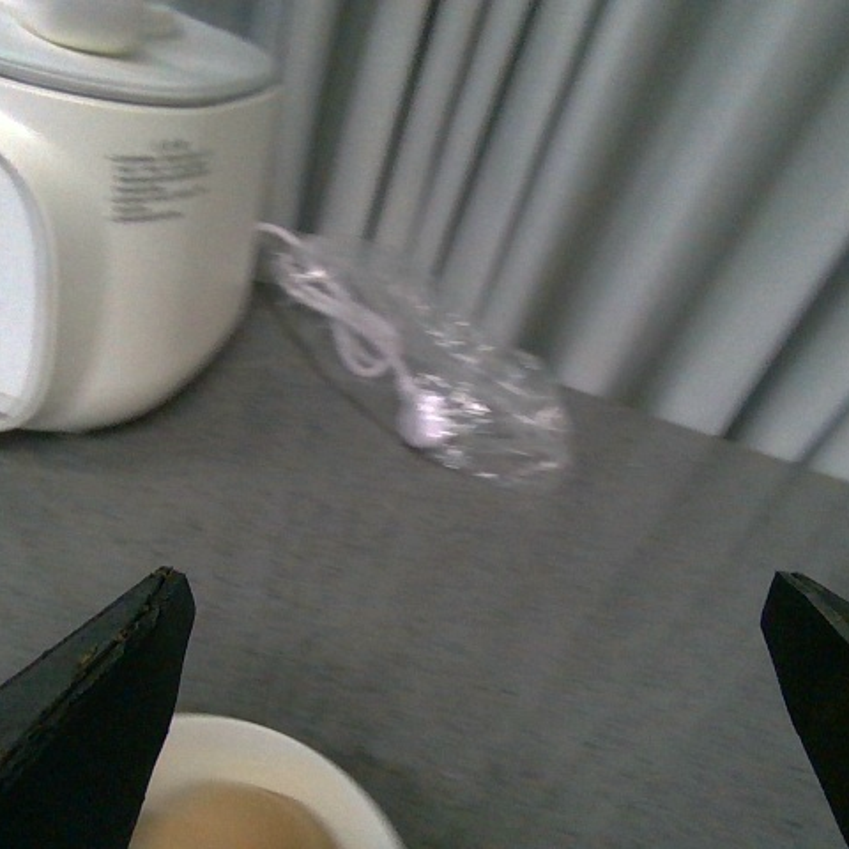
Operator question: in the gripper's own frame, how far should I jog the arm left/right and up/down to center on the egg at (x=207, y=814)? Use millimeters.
60 millimeters left, 108 millimeters down
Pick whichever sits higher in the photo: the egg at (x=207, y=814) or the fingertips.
the fingertips
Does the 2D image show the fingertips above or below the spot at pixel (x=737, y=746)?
above
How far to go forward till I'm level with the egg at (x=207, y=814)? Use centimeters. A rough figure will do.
about 3 centimeters
